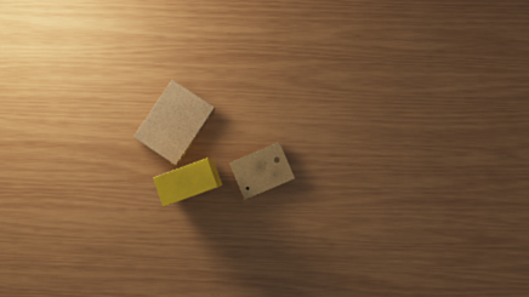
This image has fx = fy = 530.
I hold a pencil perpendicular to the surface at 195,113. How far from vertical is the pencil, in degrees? 0
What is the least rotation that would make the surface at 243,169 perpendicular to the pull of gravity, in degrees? 0
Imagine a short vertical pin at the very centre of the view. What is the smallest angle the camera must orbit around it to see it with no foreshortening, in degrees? 87
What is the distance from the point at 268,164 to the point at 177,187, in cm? 23.5
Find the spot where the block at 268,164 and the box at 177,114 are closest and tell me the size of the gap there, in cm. 9.6
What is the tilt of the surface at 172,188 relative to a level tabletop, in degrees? 0
